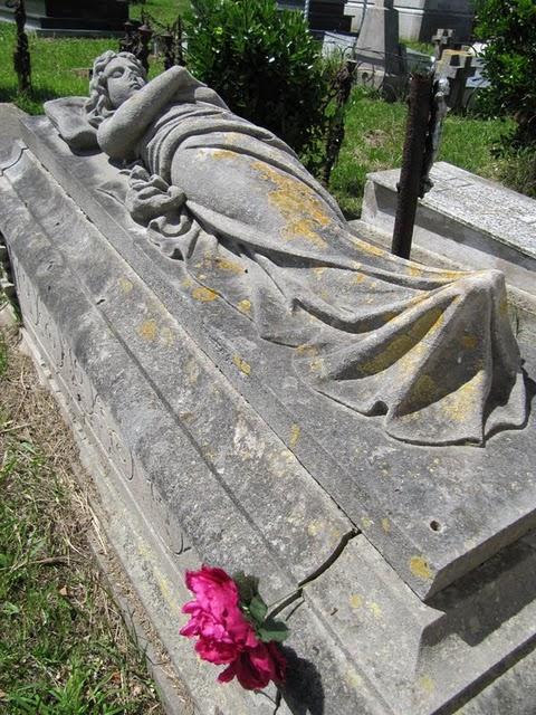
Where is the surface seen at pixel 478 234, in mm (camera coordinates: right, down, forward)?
(1459, -856, 4309)

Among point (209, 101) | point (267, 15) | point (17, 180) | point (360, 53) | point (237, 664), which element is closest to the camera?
point (237, 664)

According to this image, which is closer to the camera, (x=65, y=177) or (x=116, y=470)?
(x=116, y=470)

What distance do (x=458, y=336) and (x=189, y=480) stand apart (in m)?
0.89

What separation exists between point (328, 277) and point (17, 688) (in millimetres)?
1649

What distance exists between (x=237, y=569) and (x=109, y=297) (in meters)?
1.29

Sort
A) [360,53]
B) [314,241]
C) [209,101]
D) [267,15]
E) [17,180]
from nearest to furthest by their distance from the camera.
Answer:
[314,241] → [209,101] → [17,180] → [267,15] → [360,53]

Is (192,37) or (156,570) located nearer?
(156,570)

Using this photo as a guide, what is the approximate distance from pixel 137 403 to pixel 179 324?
33 cm

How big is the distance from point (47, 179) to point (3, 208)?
281 millimetres

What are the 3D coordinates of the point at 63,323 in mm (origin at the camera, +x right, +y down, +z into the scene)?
(-846, -141, 2566)

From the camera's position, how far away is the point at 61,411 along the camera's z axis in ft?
9.91

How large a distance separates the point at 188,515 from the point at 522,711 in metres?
0.96

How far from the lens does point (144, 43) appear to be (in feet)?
18.6

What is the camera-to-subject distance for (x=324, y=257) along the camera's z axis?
2.06 metres

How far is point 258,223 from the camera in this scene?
224cm

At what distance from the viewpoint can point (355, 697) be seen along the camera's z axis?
138 cm

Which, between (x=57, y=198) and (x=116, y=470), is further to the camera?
(x=57, y=198)

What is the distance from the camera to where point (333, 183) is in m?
5.97

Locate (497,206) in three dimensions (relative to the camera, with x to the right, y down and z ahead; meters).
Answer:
(1.69, -1.12, 4.59)

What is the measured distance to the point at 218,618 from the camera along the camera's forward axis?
1.33 metres

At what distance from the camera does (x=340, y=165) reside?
20.6 ft

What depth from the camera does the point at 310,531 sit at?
161 centimetres
